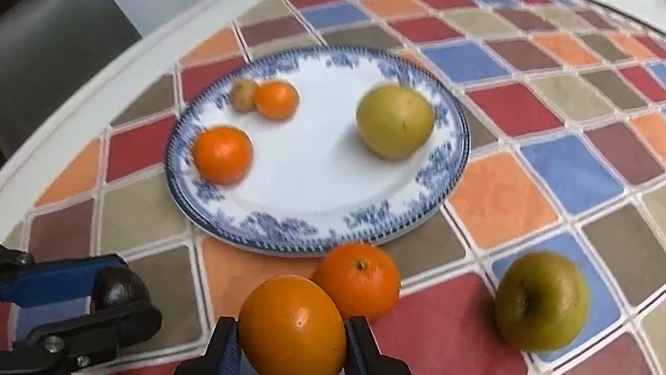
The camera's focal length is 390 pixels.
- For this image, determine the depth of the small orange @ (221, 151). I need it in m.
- 0.232 m
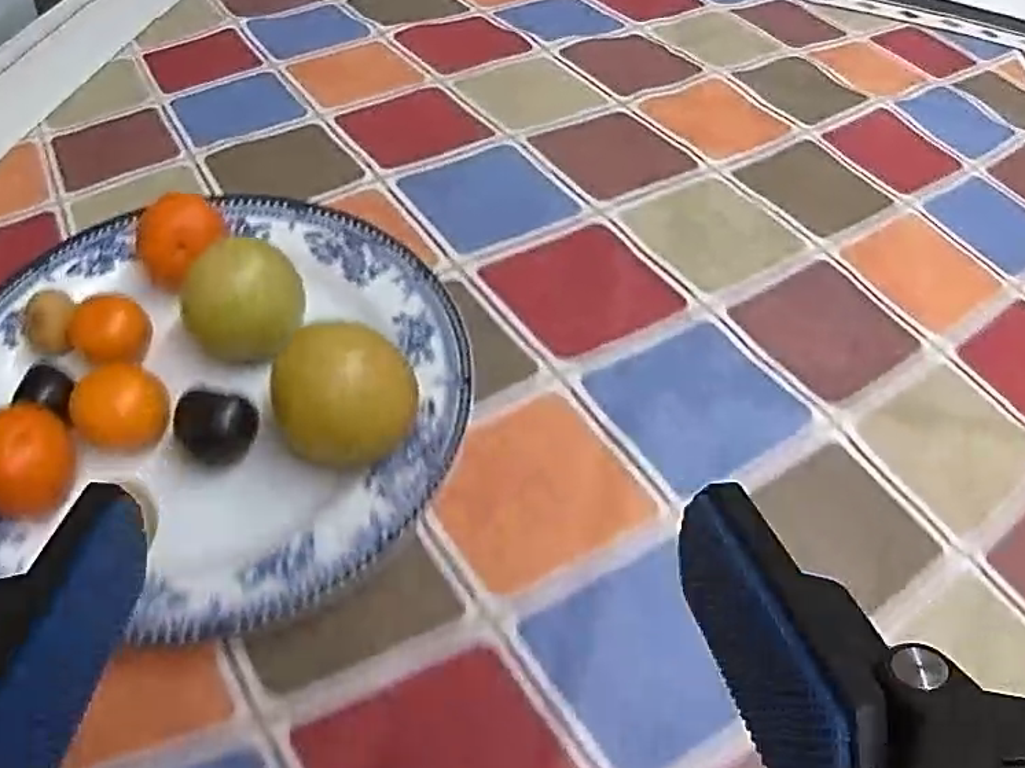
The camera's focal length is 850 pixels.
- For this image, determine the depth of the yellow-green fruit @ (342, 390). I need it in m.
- 0.269 m
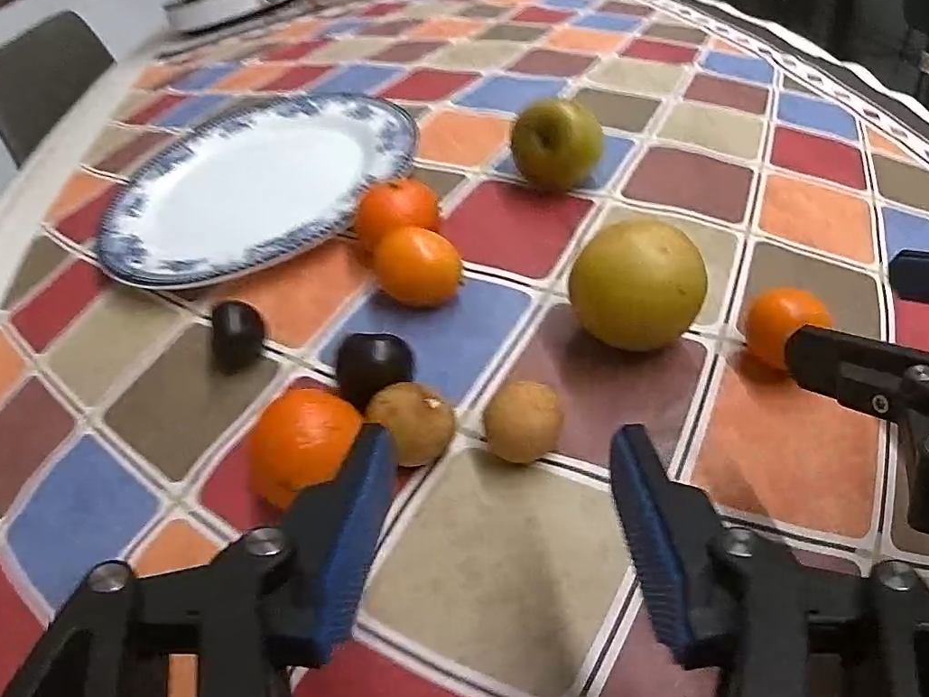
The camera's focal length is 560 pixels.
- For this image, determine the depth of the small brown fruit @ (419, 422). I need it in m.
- 0.166 m
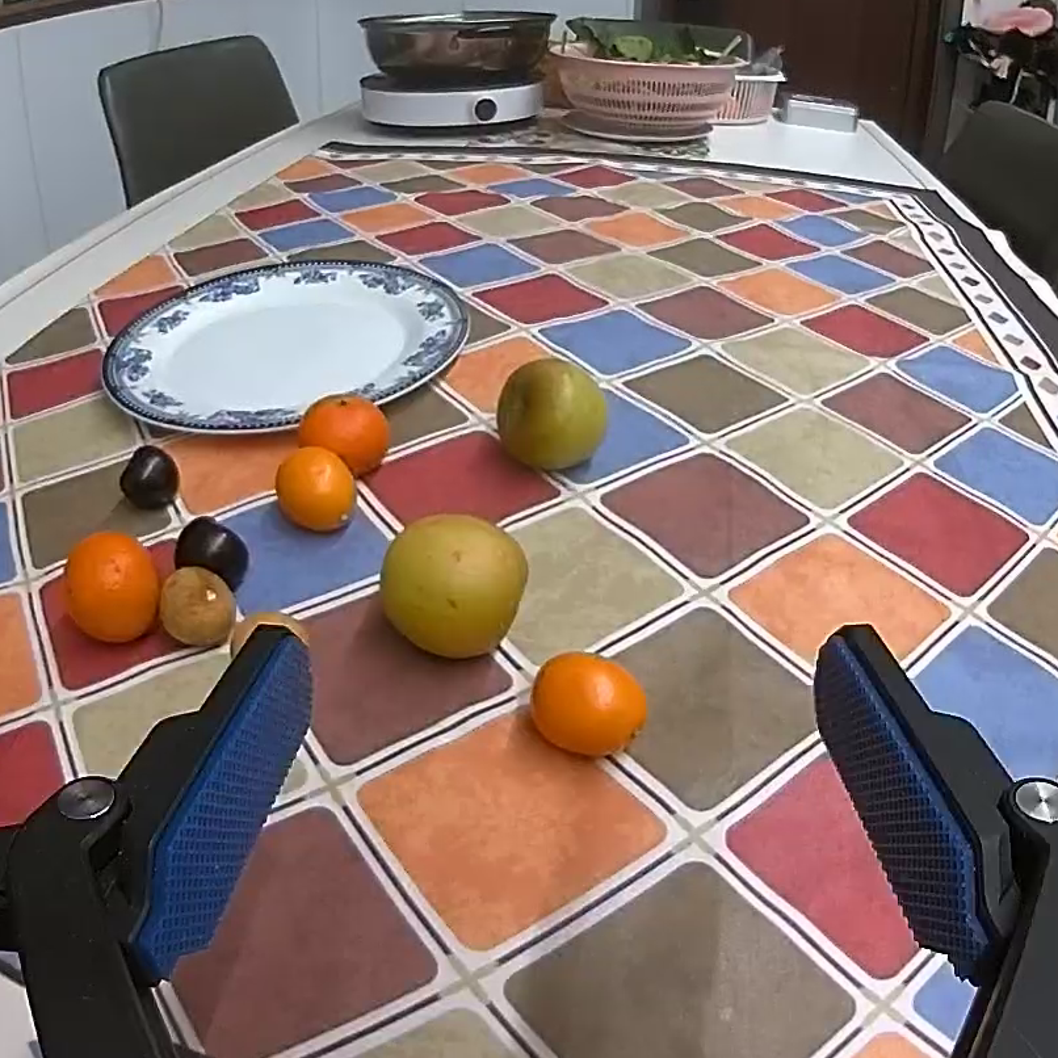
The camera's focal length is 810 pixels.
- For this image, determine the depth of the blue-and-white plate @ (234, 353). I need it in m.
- 0.447 m
